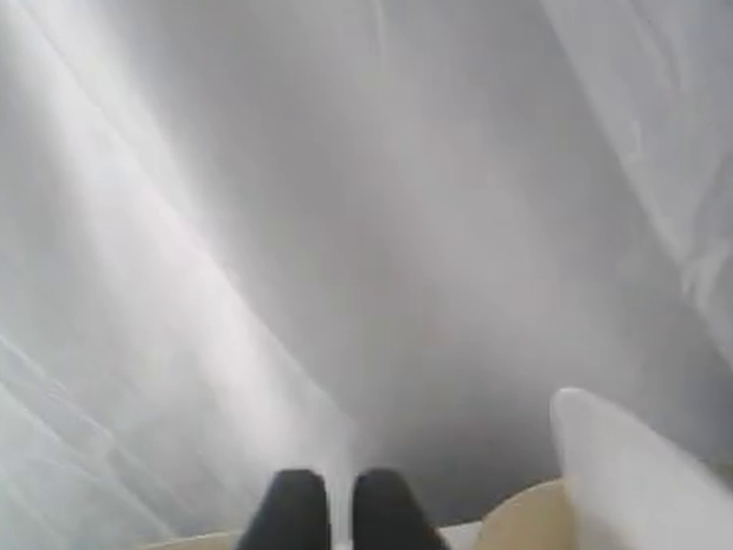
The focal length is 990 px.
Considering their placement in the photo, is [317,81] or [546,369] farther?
[546,369]

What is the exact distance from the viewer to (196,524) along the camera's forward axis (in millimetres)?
821

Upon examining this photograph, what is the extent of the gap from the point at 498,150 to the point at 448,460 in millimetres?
271

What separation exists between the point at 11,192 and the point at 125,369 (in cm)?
16.2

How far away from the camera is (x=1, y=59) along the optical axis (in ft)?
1.788

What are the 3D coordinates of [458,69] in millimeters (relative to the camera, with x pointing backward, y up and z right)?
(-501, 103, 46)

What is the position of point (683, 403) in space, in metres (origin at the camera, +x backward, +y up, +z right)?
(-0.636, -0.081, 0.199)

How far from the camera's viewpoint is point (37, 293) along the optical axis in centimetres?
66.9

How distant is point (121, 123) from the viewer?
561 mm

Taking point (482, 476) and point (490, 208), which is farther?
point (482, 476)

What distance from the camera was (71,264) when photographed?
2.124ft

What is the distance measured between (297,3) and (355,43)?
0.116ft

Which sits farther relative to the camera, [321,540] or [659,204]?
[659,204]

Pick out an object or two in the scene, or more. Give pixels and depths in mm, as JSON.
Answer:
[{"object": "curtain", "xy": [188, 133], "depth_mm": 557}]

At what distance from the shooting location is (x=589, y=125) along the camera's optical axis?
512 mm

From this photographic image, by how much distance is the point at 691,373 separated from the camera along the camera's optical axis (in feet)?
2.030

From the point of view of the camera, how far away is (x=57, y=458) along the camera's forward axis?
791 millimetres

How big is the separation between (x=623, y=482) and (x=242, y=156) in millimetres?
280
